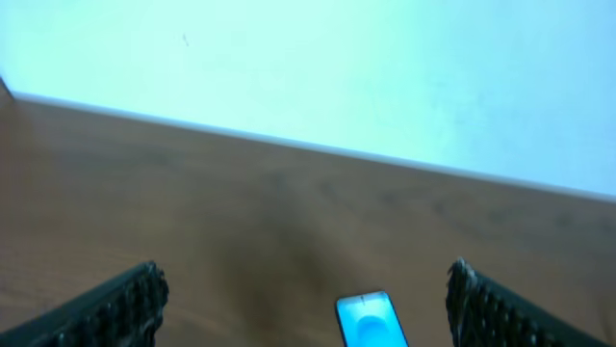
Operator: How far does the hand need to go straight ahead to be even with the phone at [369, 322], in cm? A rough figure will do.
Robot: About 19 cm.
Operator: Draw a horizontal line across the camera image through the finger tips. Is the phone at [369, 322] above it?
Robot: No.
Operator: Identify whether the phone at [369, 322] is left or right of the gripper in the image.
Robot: Right.
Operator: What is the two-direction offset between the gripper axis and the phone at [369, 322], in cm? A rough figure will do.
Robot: Right 7 cm, then down 26 cm.
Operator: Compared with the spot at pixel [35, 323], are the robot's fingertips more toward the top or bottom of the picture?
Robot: Top.
